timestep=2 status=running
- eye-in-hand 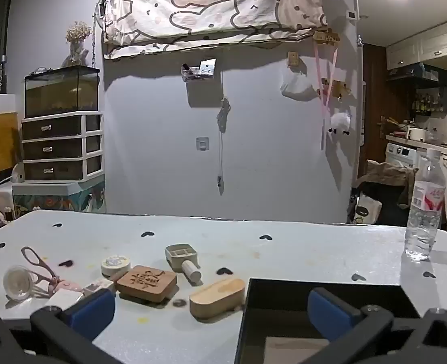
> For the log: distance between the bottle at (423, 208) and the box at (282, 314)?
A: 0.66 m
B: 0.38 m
B
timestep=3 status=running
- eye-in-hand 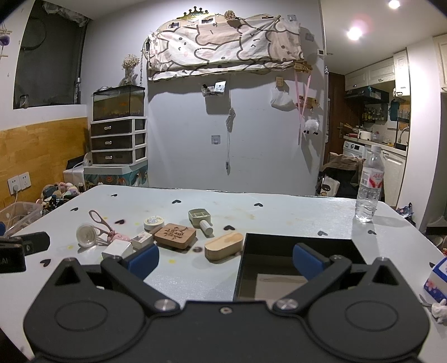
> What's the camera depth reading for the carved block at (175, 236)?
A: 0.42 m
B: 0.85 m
A
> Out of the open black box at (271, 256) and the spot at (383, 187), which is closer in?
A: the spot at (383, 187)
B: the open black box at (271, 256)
B
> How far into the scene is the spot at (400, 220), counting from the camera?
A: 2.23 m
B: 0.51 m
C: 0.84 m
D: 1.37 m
B
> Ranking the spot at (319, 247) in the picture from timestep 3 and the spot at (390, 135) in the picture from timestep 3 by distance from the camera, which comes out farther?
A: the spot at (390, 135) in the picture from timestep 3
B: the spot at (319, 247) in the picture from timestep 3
A
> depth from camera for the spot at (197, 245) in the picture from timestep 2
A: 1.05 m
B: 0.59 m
B
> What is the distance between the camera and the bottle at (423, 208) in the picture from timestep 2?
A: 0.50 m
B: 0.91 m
A
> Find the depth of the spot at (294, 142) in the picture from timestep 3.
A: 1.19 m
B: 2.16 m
A
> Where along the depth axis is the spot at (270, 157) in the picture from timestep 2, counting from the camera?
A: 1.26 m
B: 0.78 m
A
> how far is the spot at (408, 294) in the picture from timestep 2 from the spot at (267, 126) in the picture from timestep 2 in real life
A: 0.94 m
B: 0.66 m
A
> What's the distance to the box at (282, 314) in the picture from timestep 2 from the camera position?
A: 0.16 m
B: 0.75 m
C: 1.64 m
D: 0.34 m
D
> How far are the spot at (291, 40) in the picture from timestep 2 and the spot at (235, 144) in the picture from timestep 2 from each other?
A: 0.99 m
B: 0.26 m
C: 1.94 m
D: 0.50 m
D
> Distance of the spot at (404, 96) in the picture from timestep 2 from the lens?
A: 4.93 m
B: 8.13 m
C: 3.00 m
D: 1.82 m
C
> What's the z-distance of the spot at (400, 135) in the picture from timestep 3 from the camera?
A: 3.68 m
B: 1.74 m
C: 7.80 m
B
